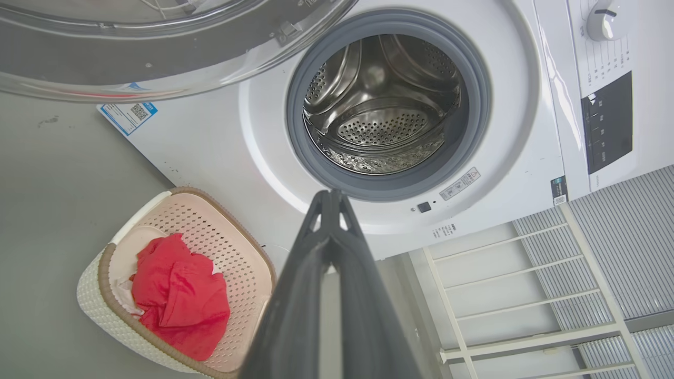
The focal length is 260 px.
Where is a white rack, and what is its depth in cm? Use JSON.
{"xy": [466, 351], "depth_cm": 153.1}
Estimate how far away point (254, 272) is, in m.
0.570
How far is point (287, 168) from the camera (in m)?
0.529
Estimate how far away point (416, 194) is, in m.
0.533
